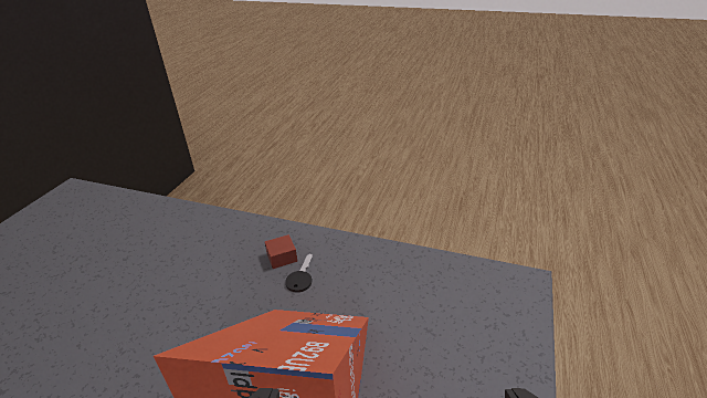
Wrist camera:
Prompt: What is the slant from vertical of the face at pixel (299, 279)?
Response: 89°

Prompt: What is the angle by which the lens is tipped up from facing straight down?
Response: 54°

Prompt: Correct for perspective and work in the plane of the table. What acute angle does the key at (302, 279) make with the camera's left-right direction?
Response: 86°

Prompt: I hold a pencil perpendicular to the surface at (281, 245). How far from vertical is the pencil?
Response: 0°

